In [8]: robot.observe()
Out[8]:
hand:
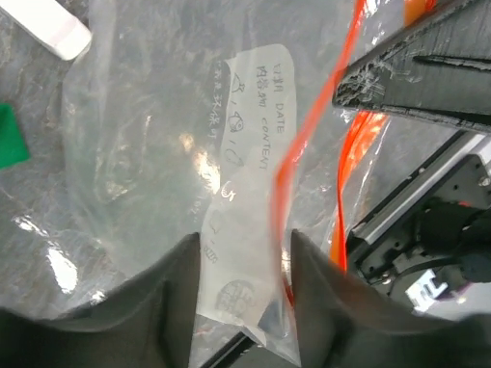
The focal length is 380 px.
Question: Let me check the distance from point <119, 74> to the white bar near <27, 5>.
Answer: 0.076 meters

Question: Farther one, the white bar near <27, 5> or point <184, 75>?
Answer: point <184, 75>

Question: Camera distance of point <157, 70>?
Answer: 0.321 meters

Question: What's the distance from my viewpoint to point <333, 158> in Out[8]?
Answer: 0.383 meters

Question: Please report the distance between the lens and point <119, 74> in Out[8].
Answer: 0.312 meters

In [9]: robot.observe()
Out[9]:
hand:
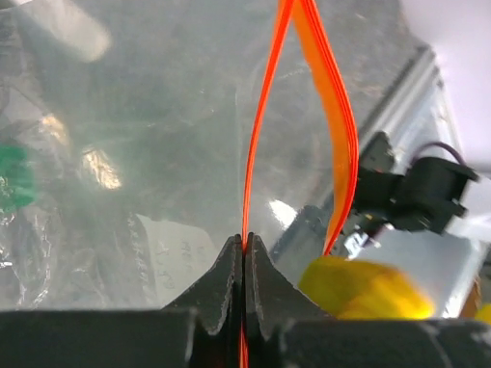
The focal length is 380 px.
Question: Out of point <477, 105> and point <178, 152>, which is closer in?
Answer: point <178, 152>

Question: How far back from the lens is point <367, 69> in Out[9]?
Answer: 0.540 meters

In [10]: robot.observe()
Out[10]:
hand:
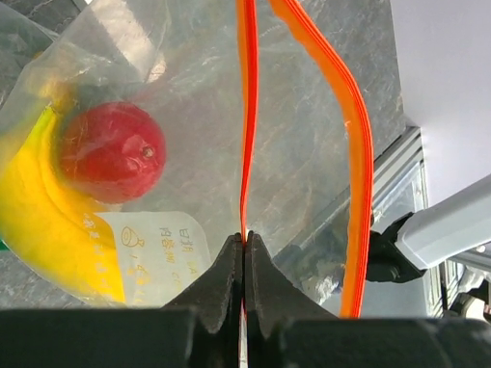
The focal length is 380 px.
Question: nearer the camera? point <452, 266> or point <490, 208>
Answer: point <490, 208>

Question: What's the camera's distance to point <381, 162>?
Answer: 0.666 meters

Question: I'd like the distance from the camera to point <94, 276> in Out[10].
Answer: 0.226 meters

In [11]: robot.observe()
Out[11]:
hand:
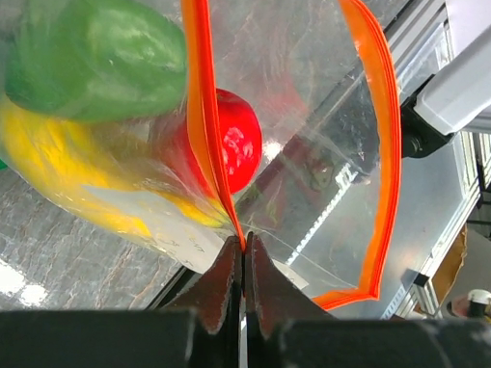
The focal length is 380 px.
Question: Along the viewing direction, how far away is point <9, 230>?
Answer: 0.298 meters

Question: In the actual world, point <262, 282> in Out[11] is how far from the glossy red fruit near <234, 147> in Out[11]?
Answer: 0.163 meters

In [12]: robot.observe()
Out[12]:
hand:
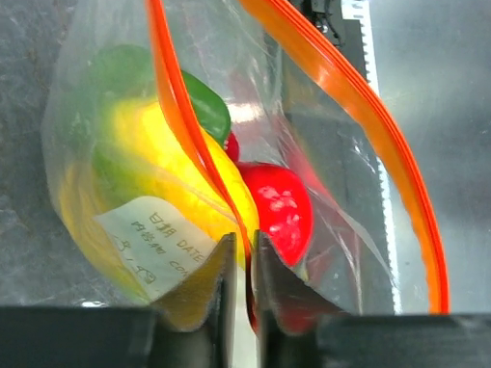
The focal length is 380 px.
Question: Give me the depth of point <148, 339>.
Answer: 0.039 meters

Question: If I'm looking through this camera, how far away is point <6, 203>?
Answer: 0.285 meters

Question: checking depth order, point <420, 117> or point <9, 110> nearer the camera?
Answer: point <9, 110>

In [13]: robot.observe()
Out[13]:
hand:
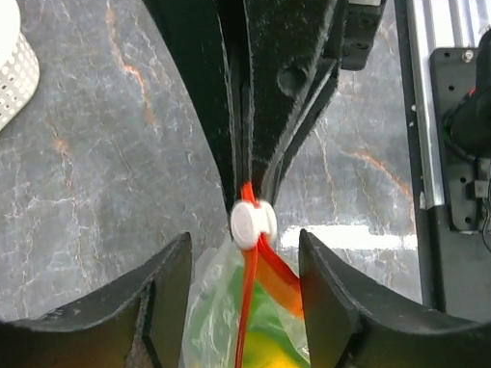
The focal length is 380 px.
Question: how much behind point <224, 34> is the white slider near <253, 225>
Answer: 0.026 meters

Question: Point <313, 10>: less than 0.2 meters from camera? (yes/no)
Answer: yes

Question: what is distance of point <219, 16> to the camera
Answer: 0.092 meters

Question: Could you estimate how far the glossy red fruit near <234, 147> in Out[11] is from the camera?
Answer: 0.252 meters

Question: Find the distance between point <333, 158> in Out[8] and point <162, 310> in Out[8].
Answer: 0.321 meters

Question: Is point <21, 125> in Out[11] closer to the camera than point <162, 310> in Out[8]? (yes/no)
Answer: no

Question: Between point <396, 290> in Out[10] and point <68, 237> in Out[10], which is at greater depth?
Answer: point <396, 290> in Out[10]

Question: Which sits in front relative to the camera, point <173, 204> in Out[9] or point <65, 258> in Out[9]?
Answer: point <65, 258> in Out[9]

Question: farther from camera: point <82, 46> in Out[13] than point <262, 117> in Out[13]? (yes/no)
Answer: yes

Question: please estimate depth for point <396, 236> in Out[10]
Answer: 0.484 meters

